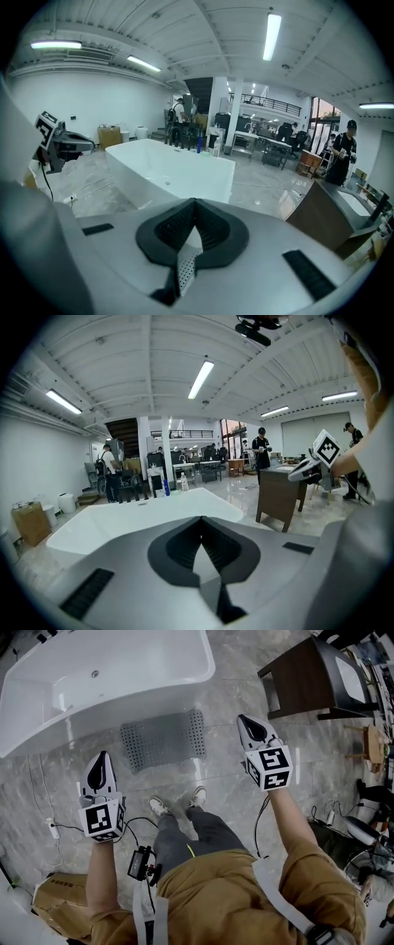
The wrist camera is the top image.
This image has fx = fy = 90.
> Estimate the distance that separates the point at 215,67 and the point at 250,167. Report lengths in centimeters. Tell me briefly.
distance from the point at 215,67 to the point at 250,167 is roughly 305.1 centimeters
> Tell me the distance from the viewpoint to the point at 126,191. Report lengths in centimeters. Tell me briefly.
The point at 126,191 sits 85.2 centimeters from the camera.
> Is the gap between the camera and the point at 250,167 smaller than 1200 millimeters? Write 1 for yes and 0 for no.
0
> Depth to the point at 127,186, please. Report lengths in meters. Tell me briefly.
The point at 127,186 lies at roughly 0.758 meters from the camera.
